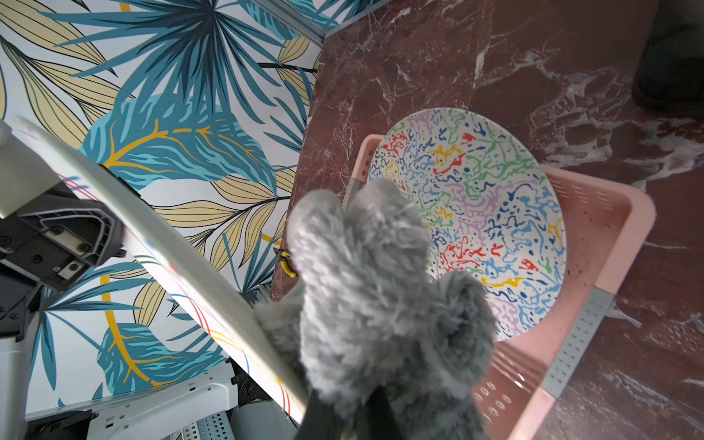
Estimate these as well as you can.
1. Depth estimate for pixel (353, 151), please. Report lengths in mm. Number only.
521
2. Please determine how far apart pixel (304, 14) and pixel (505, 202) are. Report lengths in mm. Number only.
707
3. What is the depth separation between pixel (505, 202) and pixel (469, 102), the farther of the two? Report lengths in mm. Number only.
113
